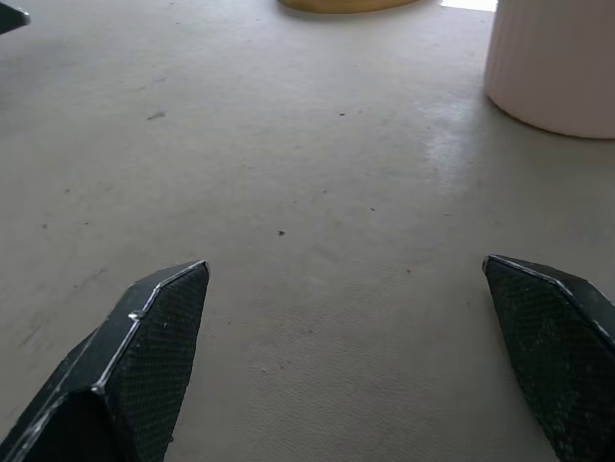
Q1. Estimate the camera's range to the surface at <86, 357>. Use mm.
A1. 61 mm.

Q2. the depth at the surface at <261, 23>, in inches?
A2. 9.9 in.

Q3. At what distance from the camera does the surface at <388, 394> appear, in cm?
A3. 8.9 cm.

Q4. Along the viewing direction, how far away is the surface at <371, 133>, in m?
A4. 0.158 m.

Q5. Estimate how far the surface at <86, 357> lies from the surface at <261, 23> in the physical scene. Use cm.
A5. 24.5 cm.

